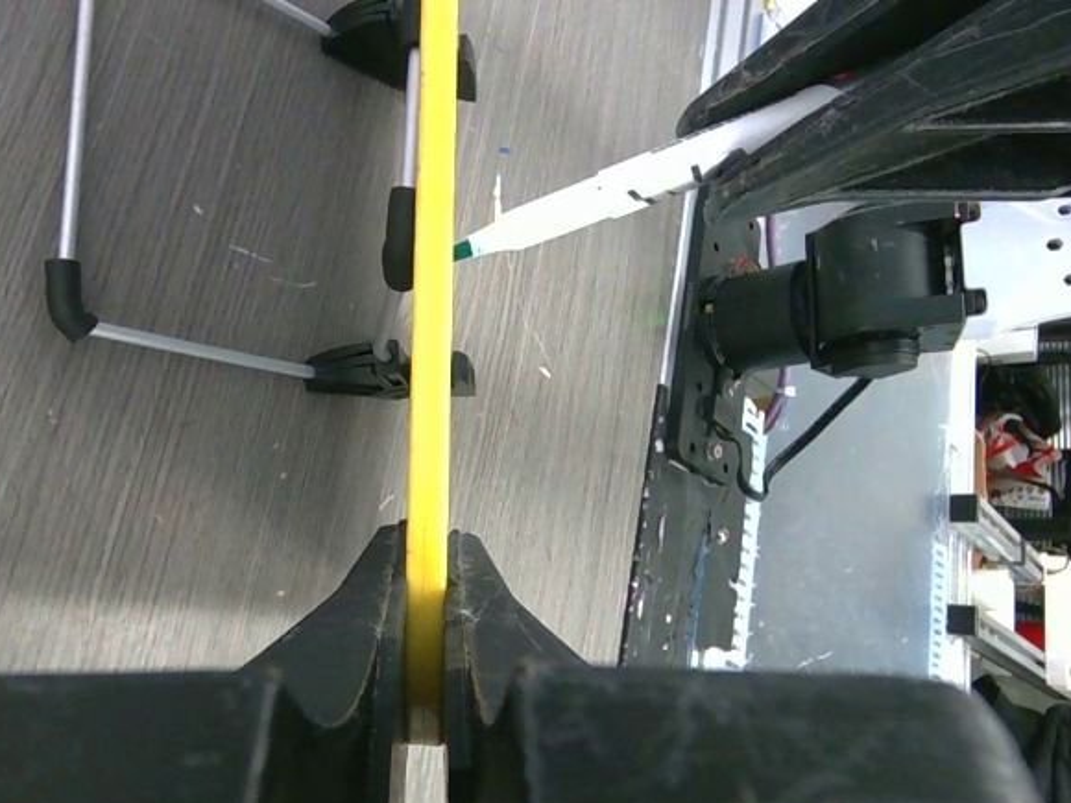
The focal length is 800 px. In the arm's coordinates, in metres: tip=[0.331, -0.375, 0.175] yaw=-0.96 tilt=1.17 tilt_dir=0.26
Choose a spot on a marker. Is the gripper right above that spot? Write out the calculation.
Marker: at (577, 194)
Spot straight below the gripper: (132, 561)
Error right in the picture: about 0.020 m
Error up in the picture: about 0.068 m
Picture right, in the arm's axes = (cos(yaw), sin(yaw)) = (cos(-0.96), sin(-0.96)) = (0.574, -0.819)
Picture up, in the arm's axes = (-sin(yaw), cos(yaw)) = (0.819, 0.574)
Move = error right * picture right + error up * picture up = 0.020 * (0.574, -0.819) + 0.068 * (0.819, 0.574) = (0.067, 0.023) m
Target = tip + move = (0.331, -0.375) + (0.067, 0.023) = (0.398, -0.352) m
Distance to move = sqrt(0.067^2 + 0.023^2) = 0.071 m
Lined up (within 0.02 m)? 0.071 >= 0.02, so no
